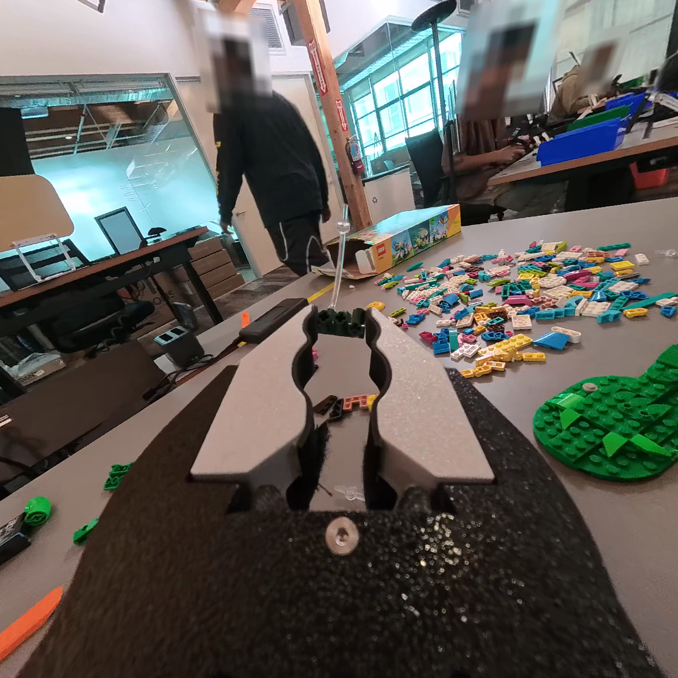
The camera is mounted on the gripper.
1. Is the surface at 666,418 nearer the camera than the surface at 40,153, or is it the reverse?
the surface at 666,418
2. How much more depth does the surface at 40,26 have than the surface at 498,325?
2.17 m
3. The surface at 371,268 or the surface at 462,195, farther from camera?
the surface at 462,195
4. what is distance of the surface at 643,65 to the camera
4.08 m
